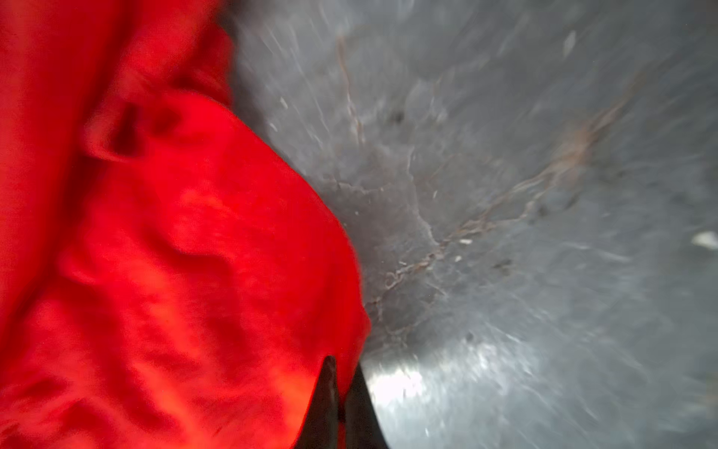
The spot at [67, 320] has a depth from the camera of 0.106 meters.
The distance of the spot at [67, 320] from the spot at [235, 405] is about 0.079 meters.
The distance from the camera to the spot at [315, 182] is 0.110 meters.
The estimated depth of the spot at [235, 405] from the camera is 0.106 meters.
